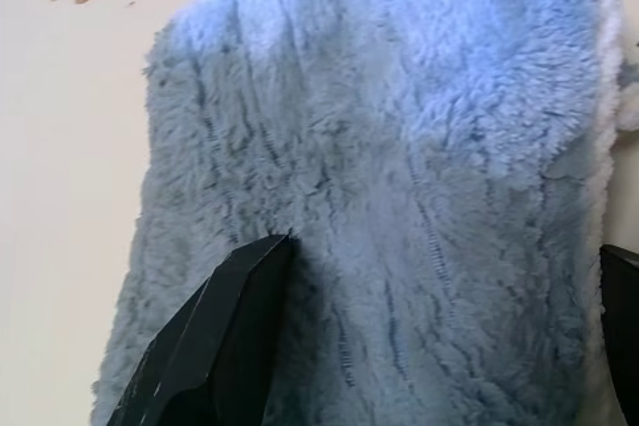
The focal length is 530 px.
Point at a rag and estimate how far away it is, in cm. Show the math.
Pixel: (383, 169)
Opposite edges: (142, 194), (598, 269)
Span in pixels = sqrt((598 - 142)**2 + (269 - 194)**2) = 462 px
Physical span ~ 11.2 cm
Depth = focal length * physical span / span in pixels = 530 * 11.2 / 462 = 12.8 cm
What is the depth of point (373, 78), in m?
0.12
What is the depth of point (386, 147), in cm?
12.1
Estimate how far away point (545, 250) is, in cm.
11.2
